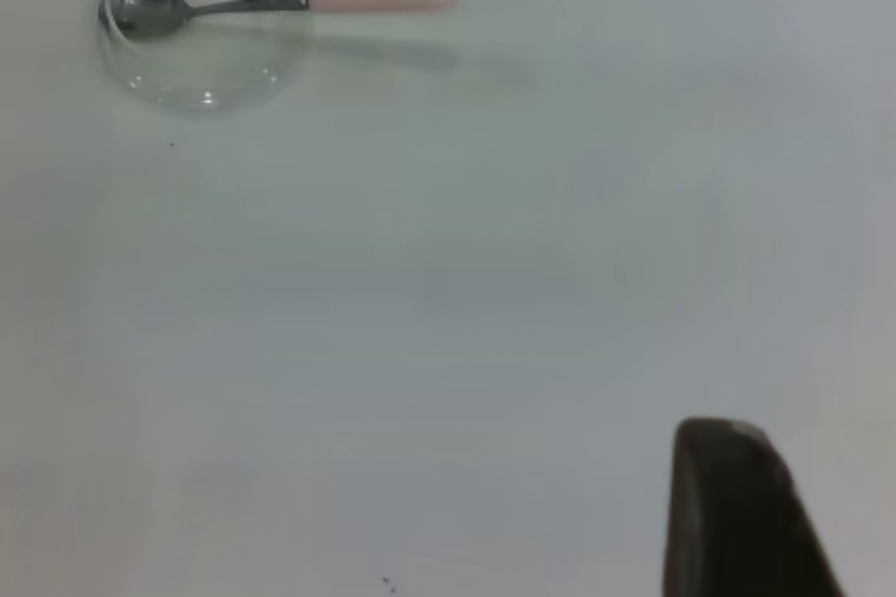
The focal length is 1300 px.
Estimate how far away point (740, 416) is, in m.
0.47
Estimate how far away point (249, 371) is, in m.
0.47
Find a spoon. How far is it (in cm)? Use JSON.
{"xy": [148, 13], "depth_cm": 53.2}
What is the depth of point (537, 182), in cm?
50.7
